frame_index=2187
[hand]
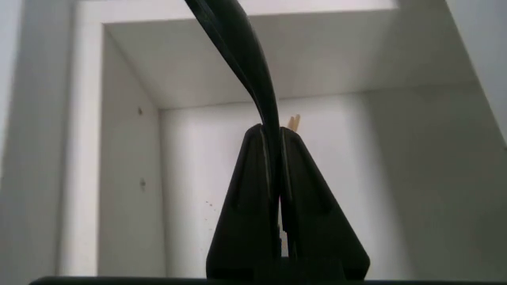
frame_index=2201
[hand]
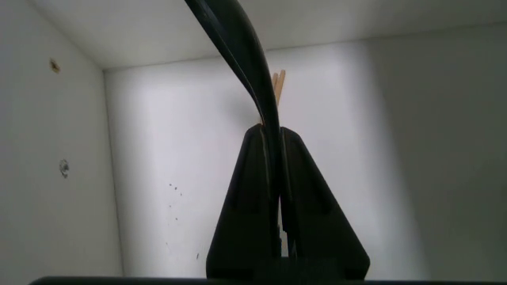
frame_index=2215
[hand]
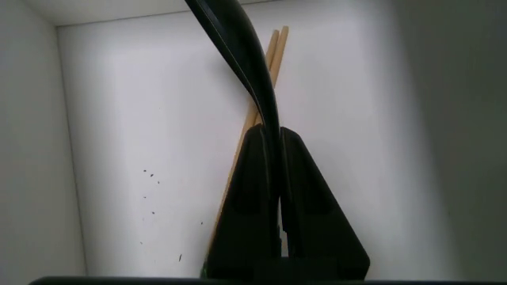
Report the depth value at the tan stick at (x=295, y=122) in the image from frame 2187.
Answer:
approximately 0.299 metres
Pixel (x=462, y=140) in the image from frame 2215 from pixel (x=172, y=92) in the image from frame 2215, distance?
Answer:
approximately 0.215 metres
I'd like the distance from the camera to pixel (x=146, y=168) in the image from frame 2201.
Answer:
approximately 0.216 metres
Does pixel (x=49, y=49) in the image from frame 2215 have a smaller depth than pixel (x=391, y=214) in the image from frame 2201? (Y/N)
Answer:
Y
